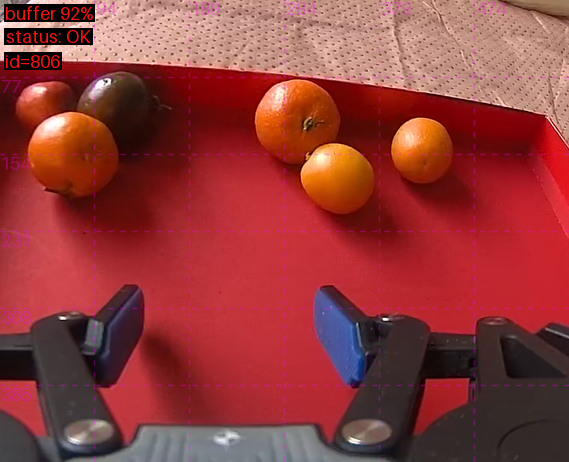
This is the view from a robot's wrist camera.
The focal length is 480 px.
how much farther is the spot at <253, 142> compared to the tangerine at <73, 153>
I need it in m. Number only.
0.065
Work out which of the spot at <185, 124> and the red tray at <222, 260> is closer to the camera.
red tray at <222, 260>
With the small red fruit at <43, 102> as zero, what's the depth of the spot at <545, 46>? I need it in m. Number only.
0.191
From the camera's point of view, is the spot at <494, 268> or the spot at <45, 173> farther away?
spot at <494, 268>
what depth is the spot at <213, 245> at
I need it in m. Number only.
0.199
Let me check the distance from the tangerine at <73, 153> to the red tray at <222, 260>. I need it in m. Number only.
0.075
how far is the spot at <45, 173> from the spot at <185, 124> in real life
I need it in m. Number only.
0.084
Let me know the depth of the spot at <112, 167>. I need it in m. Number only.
0.191
